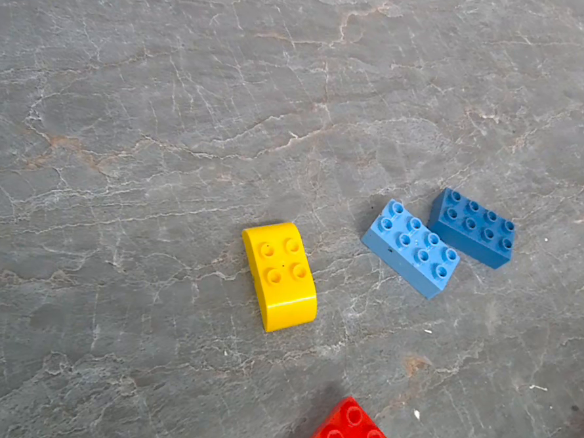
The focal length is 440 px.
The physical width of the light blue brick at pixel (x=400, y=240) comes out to 3.6 centimetres.
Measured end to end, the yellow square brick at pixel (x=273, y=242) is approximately 5.9 centimetres.
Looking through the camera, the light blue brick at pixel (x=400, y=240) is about 29.8 centimetres away.
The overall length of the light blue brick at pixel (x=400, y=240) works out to 6.3 centimetres.
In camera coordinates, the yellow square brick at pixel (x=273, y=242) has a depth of 26.9 centimetres.
